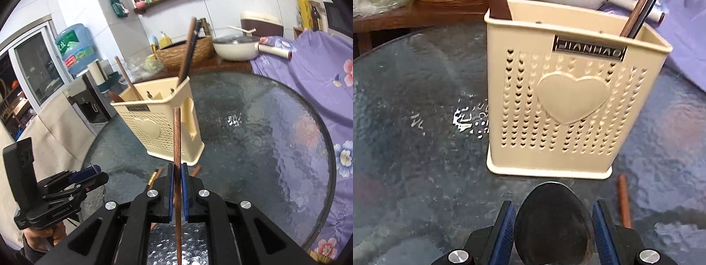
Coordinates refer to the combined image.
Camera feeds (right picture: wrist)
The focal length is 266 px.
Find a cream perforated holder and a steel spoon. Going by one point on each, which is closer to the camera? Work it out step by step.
Cream perforated holder: pixel (569, 90), depth: about 20.2 cm
Steel spoon: pixel (554, 233), depth: about 10.7 cm
Compare the depths: 10.7 < 20.2
Answer: steel spoon
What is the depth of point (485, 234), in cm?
9.4
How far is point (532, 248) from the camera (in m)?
0.105
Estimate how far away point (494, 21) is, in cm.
16.0
